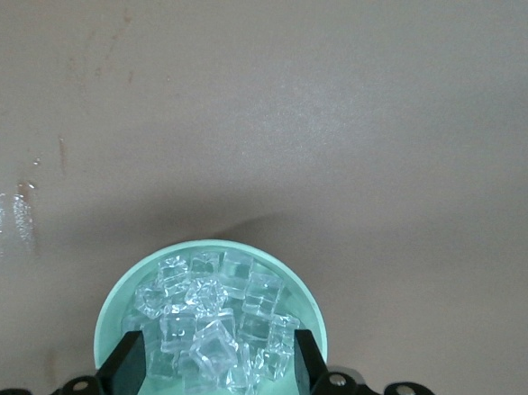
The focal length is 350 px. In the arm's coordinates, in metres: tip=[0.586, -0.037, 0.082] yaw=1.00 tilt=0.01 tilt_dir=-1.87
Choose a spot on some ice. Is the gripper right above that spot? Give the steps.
Ice: pixel (213, 327)
Going straight down, the gripper lands at: (224, 299)
Gap right in the image ≈ -0.008 m
Gap up in the image ≈ -0.022 m
Image right, in the arm's axes = (cos(yaw), sin(yaw)) = (cos(1.00), sin(1.00)) = (0.540, 0.841)
Image up, in the arm's axes = (-sin(yaw), cos(yaw)) = (-0.841, 0.540)
Move = gap right × image right + gap up × image up = -0.008 × (0.540, 0.841) + (-0.022) × (-0.841, 0.540) = (0.014, -0.019) m
Target = tip + move = (0.586, -0.037) + (0.014, -0.019) = (0.600, -0.056) m
Distance to move = √(0.014² + (-0.019)²) = 0.024 m
Lined up (within 0.02 m)? 0.024 ≥ 0.02, so no
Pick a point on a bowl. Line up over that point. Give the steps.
Bowl: pixel (307, 305)
Going straight down, the gripper lands at: (224, 299)
Gap right in the image ≈ 0.050 m
Gap up in the image ≈ 0.001 m
Image right, in the arm's axes = (cos(yaw), sin(yaw)) = (cos(1.00), sin(1.00)) = (0.540, 0.841)
Image up, in the arm's axes = (-sin(yaw), cos(yaw)) = (-0.841, 0.540)
Move = gap right × image right + gap up × image up = 0.050 × (0.540, 0.841) + 0.001 × (-0.841, 0.540) = (0.026, 0.043) m
Target = tip + move = (0.586, -0.037) + (0.026, 0.043) = (0.612, 0.006) m
Distance to move = √(0.026² + 0.043²) = 0.050 m
Lined up already (within 0.02 m)? 0.050 ≥ 0.02, so no
